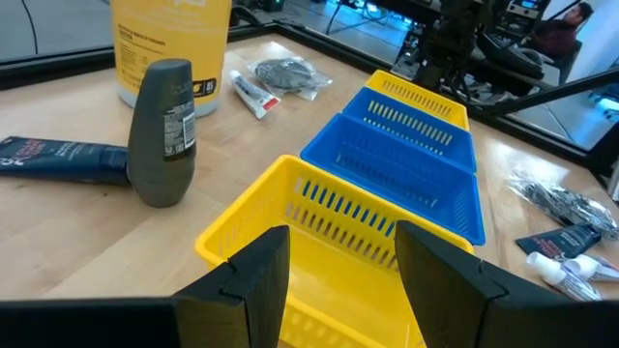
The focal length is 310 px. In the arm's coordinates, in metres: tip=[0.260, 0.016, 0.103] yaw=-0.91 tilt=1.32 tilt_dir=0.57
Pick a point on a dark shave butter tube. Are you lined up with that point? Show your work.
Dark shave butter tube: pixel (35, 159)
Going straight down, the gripper lands at: (296, 315)
Gap right in the picture ≈ -0.183 m
Gap up in the picture ≈ 0.107 m
Picture right, in the arm's axes = (cos(yaw), sin(yaw)) = (cos(-0.91), sin(-0.91)) = (0.614, -0.790)
Picture up, in the arm's axes = (-sin(yaw), cos(yaw)) = (0.790, 0.614)
Move = gap right × picture right + gap up × picture up = -0.183 × (0.614, -0.790) + 0.107 × (0.790, 0.614) = (-0.028, 0.210) m
Goal = tip + move = (0.260, 0.016) + (-0.028, 0.210) = (0.232, 0.226) m
Length of the move = √((-0.028)² + 0.210²) = 0.212 m
Lined up (within 0.02 m)? 0.212 ≥ 0.02, so no
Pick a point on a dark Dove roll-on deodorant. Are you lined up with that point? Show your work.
Dark Dove roll-on deodorant: pixel (162, 136)
Going straight down, the gripper lands at: (296, 315)
Gap right in the picture ≈ -0.095 m
Gap up in the picture ≈ 0.095 m
Picture right, in the arm's axes = (cos(yaw), sin(yaw)) = (cos(-0.91), sin(-0.91)) = (0.614, -0.790)
Picture up, in the arm's axes = (-sin(yaw), cos(yaw)) = (0.790, 0.614)
Move = gap right × picture right + gap up × picture up = -0.095 × (0.614, -0.790) + 0.095 × (0.790, 0.614) = (0.017, 0.133) m
Goal = tip + move = (0.260, 0.016) + (0.017, 0.133) = (0.277, 0.149) m
Length of the move = √(0.017² + 0.133²) = 0.134 m
Lined up (within 0.02 m)? 0.134 ≥ 0.02, so no
